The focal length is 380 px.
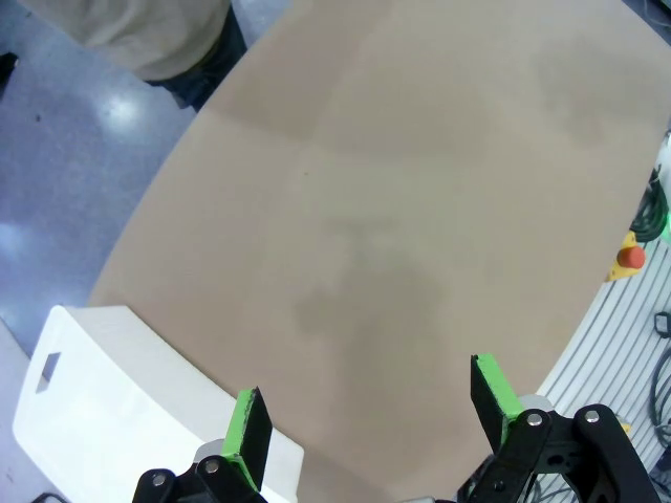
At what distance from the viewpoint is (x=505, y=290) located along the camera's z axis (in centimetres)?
45.1

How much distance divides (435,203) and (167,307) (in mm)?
377

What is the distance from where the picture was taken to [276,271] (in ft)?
1.54

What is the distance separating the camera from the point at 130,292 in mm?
482

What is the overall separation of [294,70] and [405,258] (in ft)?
0.95

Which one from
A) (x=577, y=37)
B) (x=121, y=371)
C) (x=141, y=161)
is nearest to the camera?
(x=121, y=371)

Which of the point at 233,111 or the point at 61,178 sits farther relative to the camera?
the point at 61,178

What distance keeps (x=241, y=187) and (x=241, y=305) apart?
15.1 cm

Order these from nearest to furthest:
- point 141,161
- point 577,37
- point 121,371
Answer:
point 121,371 < point 577,37 < point 141,161

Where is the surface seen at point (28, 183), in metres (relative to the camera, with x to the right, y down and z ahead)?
(-1.651, -0.395, 1.546)

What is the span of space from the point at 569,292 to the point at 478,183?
19.6cm

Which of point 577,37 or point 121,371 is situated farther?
point 577,37

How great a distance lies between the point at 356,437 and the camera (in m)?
0.46

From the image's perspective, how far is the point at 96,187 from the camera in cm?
149.7

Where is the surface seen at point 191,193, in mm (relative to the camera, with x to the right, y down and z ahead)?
(-192, -85, 477)

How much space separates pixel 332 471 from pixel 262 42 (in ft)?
1.98

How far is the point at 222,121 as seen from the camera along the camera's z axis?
47.6 centimetres

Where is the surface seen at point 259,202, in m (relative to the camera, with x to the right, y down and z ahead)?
(-0.096, -0.069, 0.471)

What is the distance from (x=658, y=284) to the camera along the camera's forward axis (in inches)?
22.16

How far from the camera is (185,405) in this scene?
0.37 metres

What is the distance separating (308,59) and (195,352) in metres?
0.42

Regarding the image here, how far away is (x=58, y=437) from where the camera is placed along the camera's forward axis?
15.55 inches

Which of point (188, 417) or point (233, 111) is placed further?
point (233, 111)
